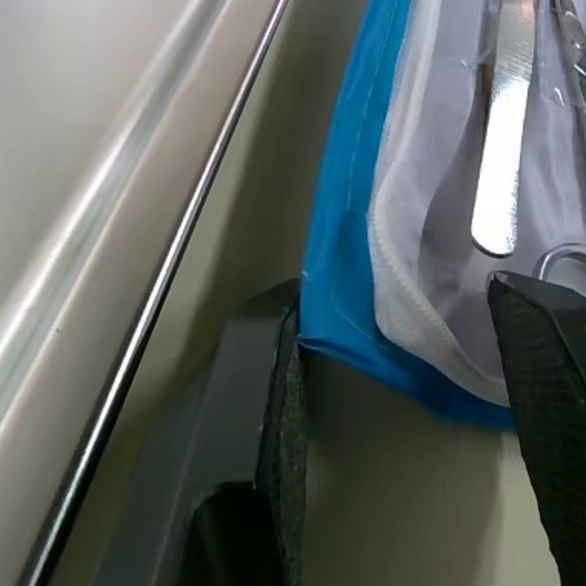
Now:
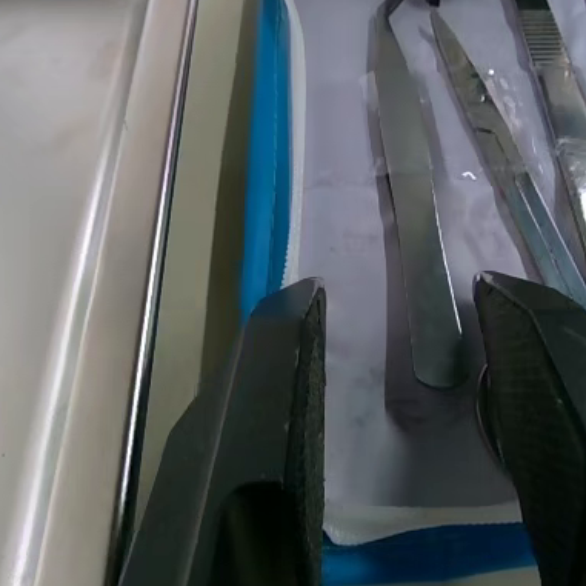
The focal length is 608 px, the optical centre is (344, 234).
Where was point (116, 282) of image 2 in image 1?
[205, 91]
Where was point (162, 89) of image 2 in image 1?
out of view
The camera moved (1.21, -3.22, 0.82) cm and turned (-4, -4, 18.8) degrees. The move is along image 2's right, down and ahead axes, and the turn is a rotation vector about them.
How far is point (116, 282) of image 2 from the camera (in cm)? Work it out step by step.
Same point in image 1: (205, 91)
Lens distortion: small
Without the rotation = (205, 91) rotated by (4, 4, -18.8) degrees = (201, 95)
Shift in y = 95 - 282 = -187 px
Pixels from centre = 95 - 234 = -139 px
Depth = (focal length * move down - pixels from centre * move ahead) / shift = (608 * (-3.22) - (-139) * 0.82) / (-187) = (-1957.76 - (-113.98)) / (-187) = -1843.78 / (-187) = 9.9 cm
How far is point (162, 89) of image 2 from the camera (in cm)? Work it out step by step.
Same point in image 1: out of view, so can't triangulate
Depth: about 12.5 cm
